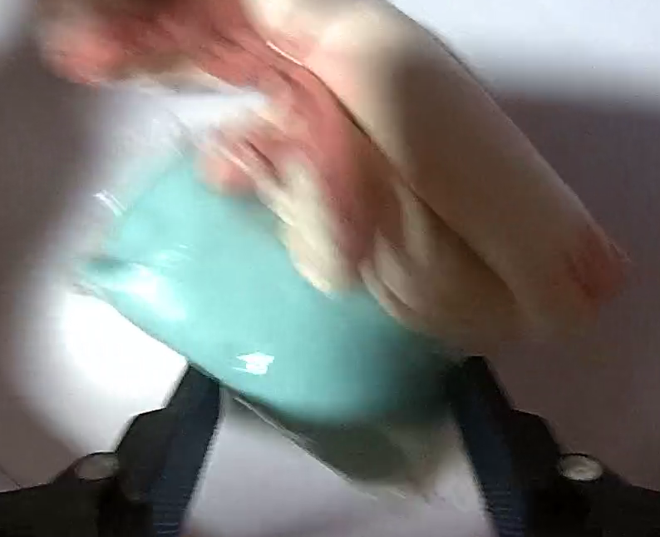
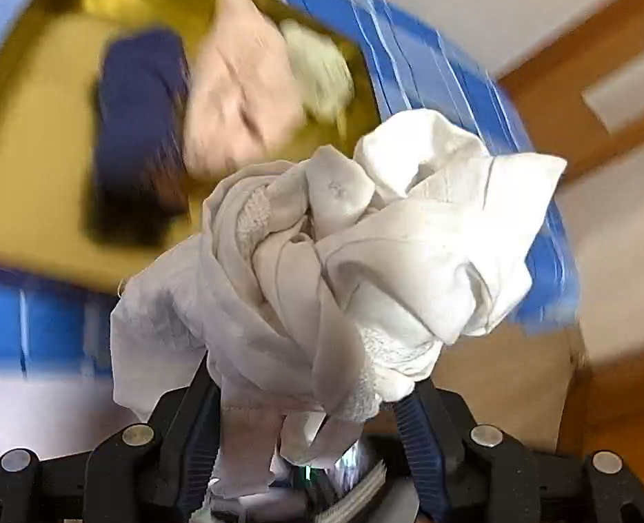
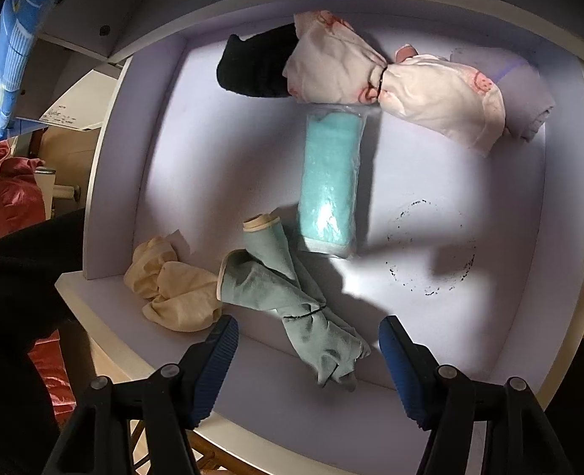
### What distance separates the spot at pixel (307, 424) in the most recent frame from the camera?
around 6.0 in

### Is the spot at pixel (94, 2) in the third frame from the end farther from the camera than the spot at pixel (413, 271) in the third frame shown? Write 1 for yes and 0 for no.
0

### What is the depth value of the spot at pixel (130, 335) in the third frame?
around 8.0 in

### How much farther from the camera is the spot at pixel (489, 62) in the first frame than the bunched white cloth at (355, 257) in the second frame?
1.0 in

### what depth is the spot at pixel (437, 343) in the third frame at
around 7.5 in

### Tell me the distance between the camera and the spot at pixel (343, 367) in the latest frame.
around 7.2 in

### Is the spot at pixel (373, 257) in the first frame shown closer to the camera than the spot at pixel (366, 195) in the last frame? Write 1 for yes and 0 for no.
1

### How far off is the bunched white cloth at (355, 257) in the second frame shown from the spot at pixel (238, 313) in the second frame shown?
around 1.1 in

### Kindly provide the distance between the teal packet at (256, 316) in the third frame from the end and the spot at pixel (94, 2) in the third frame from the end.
around 3.0 in

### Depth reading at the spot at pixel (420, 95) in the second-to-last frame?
around 22.2 in

